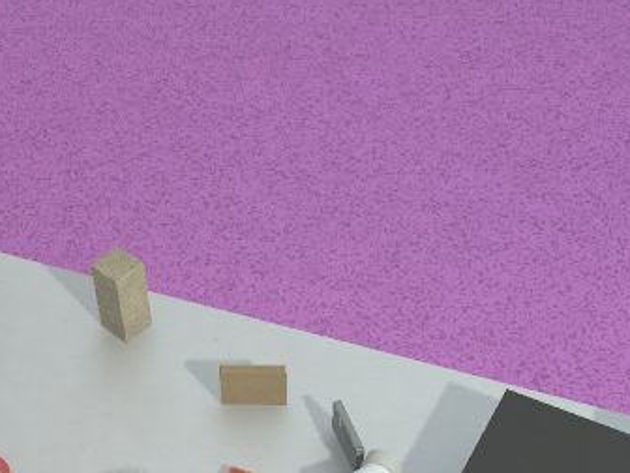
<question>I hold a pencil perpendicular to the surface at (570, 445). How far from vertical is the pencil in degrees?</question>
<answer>0°</answer>
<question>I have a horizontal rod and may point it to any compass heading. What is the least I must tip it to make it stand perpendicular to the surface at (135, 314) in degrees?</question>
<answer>0°</answer>
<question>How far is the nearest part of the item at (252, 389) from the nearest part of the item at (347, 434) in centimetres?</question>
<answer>4 cm</answer>
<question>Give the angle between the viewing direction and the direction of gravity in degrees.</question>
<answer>47°</answer>
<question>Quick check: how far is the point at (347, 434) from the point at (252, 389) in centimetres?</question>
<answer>10 cm</answer>
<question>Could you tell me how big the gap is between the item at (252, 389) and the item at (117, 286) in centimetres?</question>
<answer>11 cm</answer>
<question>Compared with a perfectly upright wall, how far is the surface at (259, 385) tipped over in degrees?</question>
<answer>0°</answer>
